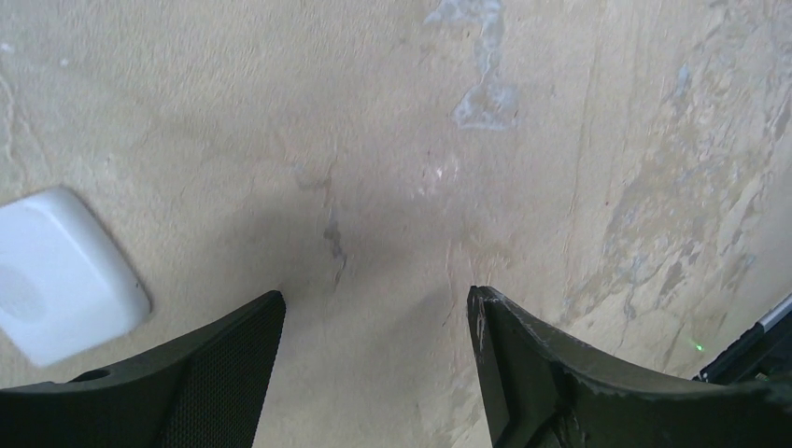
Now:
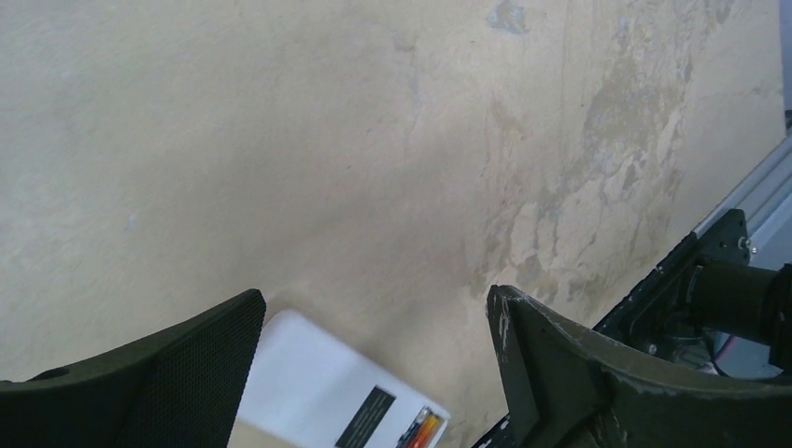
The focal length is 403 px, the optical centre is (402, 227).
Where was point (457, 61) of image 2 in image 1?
[403, 184]
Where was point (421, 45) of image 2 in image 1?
[342, 174]
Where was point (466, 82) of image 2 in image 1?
[419, 211]
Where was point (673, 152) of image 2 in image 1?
[743, 234]
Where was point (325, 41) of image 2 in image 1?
[179, 201]
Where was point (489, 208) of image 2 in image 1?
[457, 359]
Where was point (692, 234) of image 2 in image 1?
[758, 327]
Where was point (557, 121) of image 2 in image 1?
[565, 232]
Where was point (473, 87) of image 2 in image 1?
[430, 215]
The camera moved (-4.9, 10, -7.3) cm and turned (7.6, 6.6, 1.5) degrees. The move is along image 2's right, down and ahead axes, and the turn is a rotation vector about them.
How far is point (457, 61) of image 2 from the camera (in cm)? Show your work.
In image 1: (403, 184)
Lens distortion: small
With the camera's turn undone = (403, 184) rotated by (-7.6, -6.6, -1.5) degrees = (356, 238)
Disparity in y = 238 − 61 = 177 px
Pixels from centre = 238 − 227 = 11 px
Depth = (focal length × move down − pixels from centre × move ahead) ÷ disparity = (403 × 10 − 11 × (-7.3)) ÷ 177 = (4030 − (-80.3)) ÷ 177 = 4110.3 ÷ 177 = 23.2 cm
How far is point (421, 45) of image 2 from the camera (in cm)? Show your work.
In image 1: (342, 174)
Lens distortion: small
With the camera's turn undone = (342, 174) rotated by (-7.6, -6.6, -1.5) degrees = (293, 229)
Disparity in y = 229 − 45 = 184 px
Pixels from centre = 229 − 227 = 2 px
Depth = (focal length × move down − pixels from centre × move ahead) ÷ disparity = (403 × 10 − 2 × (-7.3)) ÷ 184 = (4030 − (-14.6)) ÷ 184 = 4044.6 ÷ 184 = 22.0 cm
